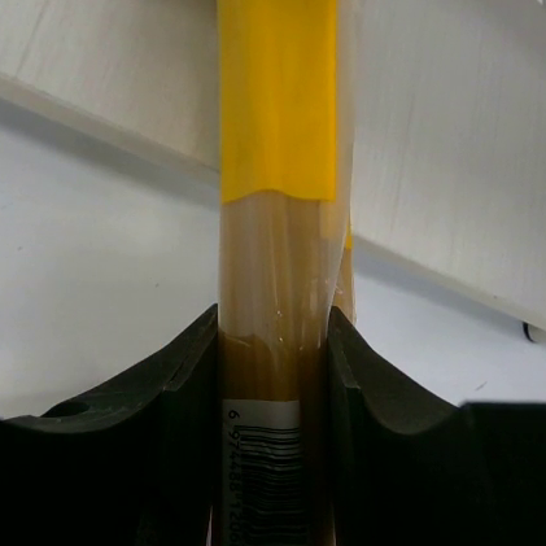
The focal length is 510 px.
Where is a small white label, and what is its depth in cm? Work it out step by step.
Position in the image: (265, 499)
Edge pixels: (223, 484), (304, 483)
Apparent size = sqrt((304 - 223)^2 + (484 - 483)^2) = 81 px
Physical size ≈ 1.7 cm
Distance from the camera = focal length * physical size / apparent size = 510 * 1.7 / 81 = 10.7 cm
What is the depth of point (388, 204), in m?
0.224
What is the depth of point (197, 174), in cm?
18.0
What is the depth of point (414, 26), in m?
0.249
